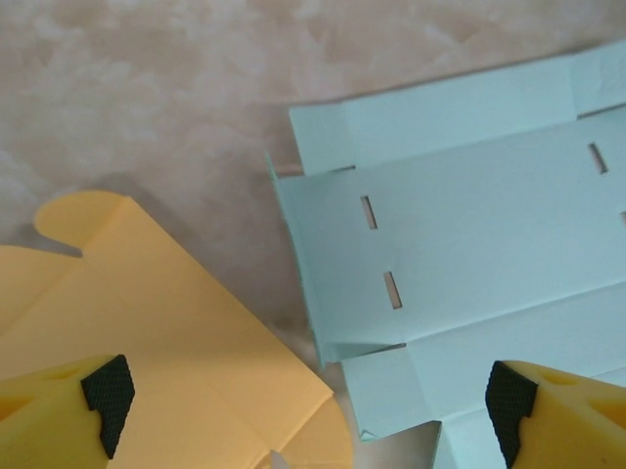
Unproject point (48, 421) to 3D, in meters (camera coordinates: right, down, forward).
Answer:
(-0.045, 0.032, 0.066)

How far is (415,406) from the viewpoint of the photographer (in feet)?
0.622

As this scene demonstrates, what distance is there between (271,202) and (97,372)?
151 millimetres

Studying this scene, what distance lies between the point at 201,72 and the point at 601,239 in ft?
0.855

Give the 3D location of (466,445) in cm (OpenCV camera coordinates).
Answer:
(7.8, 10.1, 18.5)

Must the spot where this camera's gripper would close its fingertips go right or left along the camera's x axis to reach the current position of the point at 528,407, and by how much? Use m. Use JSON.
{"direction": "right", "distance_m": 0.045}

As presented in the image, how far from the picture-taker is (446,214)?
22.0cm

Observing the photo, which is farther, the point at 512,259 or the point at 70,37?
the point at 70,37

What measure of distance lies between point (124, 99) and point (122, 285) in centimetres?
12.1

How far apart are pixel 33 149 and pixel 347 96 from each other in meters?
0.194

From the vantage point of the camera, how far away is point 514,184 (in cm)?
22.6

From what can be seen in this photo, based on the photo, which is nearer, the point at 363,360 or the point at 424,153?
the point at 363,360

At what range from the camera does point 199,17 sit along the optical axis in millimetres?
257

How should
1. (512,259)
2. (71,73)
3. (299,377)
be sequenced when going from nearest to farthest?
(299,377), (512,259), (71,73)

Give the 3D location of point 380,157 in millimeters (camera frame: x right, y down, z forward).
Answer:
(44, -48, 230)

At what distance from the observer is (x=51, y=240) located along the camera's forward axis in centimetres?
21.3

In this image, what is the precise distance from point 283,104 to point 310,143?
0.032 metres

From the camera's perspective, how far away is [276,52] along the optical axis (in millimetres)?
250

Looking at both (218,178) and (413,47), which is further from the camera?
(413,47)

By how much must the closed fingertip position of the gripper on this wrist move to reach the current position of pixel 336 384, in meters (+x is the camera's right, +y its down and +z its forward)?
(0.015, 0.040, 0.100)

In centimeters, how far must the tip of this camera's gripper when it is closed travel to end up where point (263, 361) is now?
9.6

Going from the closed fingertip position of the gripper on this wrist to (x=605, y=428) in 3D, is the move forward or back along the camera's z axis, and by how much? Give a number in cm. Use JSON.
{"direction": "back", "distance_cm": 3.3}

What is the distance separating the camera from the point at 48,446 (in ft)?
0.217

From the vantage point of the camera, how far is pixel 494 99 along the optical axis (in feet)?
0.794

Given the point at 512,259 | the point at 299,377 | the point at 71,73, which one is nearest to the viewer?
the point at 299,377

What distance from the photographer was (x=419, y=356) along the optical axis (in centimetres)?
19.8

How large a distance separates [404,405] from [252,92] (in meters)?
0.200
